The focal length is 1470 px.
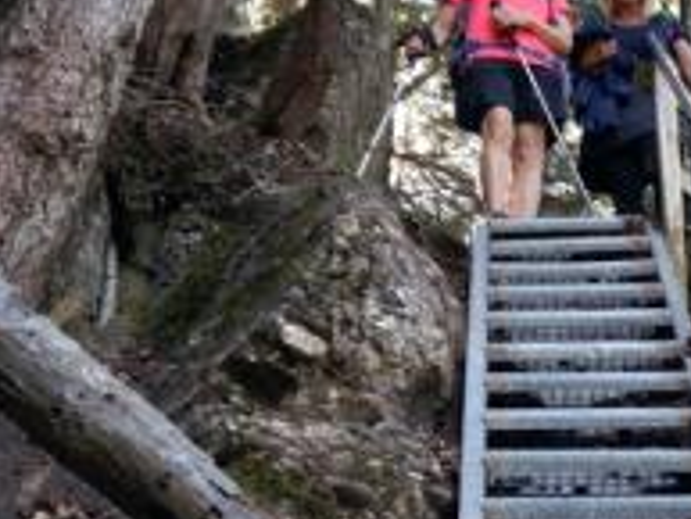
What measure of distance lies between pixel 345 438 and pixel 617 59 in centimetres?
323

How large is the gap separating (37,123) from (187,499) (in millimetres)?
1604

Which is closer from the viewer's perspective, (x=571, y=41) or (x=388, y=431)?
(x=388, y=431)

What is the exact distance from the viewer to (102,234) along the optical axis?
7.44 meters

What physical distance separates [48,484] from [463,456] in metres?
1.50

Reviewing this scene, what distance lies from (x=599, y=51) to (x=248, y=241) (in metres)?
2.18

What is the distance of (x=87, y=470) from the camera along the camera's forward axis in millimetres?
4282

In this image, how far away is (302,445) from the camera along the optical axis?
494 cm

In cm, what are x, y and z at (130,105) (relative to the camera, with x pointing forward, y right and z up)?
(820, -113, 83)

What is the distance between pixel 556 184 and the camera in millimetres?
12956

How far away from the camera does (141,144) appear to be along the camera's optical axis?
802cm

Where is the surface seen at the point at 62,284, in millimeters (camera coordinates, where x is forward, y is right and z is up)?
(6686, -1212, -112)

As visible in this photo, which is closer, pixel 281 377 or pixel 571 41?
pixel 281 377

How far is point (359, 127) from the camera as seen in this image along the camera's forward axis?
10.2 meters

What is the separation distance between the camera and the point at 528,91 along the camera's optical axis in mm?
7511

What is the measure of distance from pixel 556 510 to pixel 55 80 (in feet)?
7.38

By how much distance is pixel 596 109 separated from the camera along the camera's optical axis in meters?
7.56

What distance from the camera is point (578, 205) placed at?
496 inches

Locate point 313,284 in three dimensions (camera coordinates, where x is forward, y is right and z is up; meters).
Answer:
(5.76, -0.11, -0.10)

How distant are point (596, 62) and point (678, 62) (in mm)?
512
